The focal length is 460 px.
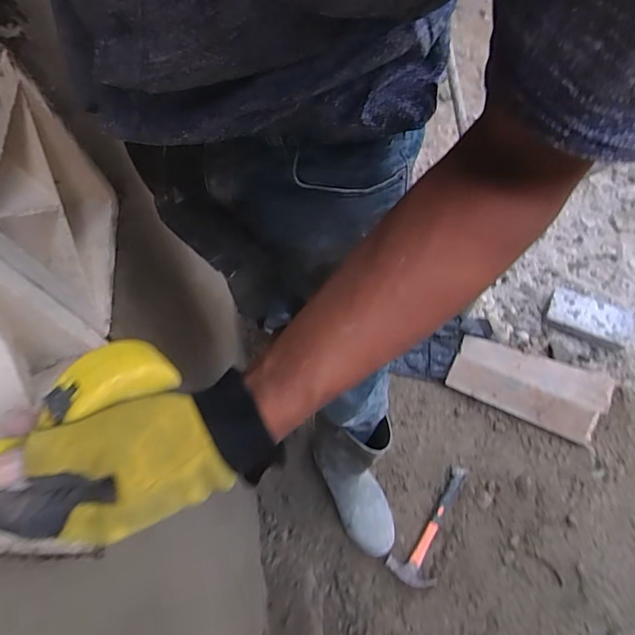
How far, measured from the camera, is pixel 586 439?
1.031 m

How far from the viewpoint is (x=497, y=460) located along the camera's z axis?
3.472ft

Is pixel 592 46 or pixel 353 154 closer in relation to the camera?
pixel 592 46

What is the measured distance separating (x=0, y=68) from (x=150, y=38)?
0.712ft

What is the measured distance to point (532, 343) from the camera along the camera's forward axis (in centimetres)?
115.6

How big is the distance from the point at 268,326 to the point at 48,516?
539 mm

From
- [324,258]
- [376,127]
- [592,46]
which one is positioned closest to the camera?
[592,46]

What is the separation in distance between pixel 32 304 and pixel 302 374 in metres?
0.248

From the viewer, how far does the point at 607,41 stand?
0.570 ft

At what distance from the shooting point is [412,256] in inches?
10.20

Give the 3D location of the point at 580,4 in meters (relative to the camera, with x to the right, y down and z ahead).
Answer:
(0.100, -0.119, 0.170)

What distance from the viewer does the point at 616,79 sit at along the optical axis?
0.183 meters

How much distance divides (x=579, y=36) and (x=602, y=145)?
48mm

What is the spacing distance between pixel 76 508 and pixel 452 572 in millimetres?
934

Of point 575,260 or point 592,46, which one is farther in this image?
point 575,260

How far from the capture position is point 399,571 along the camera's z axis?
0.944m

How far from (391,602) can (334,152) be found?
0.902 meters

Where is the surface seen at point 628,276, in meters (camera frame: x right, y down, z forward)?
(0.850, -0.112, 1.233)

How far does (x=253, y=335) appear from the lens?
1226mm

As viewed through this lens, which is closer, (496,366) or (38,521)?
(38,521)

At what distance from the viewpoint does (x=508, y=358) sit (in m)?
1.144

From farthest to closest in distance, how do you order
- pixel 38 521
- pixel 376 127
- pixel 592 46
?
1. pixel 376 127
2. pixel 38 521
3. pixel 592 46

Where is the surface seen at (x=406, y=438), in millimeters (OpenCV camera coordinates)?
(216, 294, 1107)
